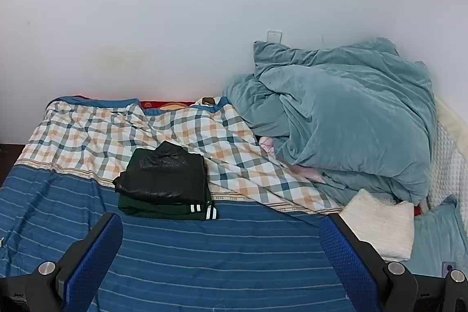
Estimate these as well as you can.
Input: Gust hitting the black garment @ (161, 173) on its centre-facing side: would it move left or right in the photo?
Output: Left
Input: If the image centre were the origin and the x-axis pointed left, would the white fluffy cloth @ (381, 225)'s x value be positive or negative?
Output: Negative
